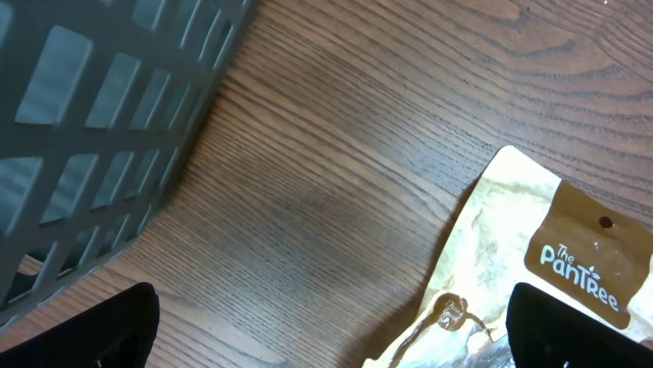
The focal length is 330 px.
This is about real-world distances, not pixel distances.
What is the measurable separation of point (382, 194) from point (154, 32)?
16.1 centimetres

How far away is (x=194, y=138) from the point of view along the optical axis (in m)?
0.226

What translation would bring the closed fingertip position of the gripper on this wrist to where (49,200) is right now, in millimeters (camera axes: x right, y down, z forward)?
(-84, -29, 5)

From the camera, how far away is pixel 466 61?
8.36 inches

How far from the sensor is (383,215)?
226mm

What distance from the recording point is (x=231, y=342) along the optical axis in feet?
0.798

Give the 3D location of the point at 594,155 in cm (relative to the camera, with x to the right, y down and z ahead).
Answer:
(17.2, -1.9, 21.2)

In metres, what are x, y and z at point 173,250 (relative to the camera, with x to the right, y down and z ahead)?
(-0.111, 0.048, 0.240)

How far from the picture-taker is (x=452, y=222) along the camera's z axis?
223 mm

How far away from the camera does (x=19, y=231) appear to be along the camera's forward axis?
9.5 cm

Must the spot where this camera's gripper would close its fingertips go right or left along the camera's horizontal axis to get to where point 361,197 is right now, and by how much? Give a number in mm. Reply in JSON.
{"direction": "right", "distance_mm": 24}

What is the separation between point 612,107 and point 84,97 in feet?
0.905

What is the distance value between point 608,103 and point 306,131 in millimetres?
194

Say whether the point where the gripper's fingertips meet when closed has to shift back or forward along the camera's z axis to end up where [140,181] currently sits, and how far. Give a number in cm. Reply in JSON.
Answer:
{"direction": "forward", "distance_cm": 6.5}

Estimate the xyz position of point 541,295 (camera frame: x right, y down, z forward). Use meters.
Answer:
(0.052, 0.027, 0.080)

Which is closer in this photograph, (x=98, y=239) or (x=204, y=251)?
(x=98, y=239)

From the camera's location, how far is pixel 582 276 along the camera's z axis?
0.196 meters

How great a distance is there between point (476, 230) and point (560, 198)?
0.189ft

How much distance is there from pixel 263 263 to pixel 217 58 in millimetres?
137

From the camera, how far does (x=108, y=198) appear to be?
137 millimetres

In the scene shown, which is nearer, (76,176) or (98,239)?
(76,176)

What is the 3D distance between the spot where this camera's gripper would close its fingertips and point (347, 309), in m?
0.149

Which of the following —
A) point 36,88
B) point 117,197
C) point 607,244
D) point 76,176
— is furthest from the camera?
point 607,244

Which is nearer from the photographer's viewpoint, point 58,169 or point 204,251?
point 58,169

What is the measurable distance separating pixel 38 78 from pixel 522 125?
9.37 inches

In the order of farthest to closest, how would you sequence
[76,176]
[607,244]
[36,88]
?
[607,244], [76,176], [36,88]

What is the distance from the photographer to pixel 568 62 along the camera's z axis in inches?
8.18
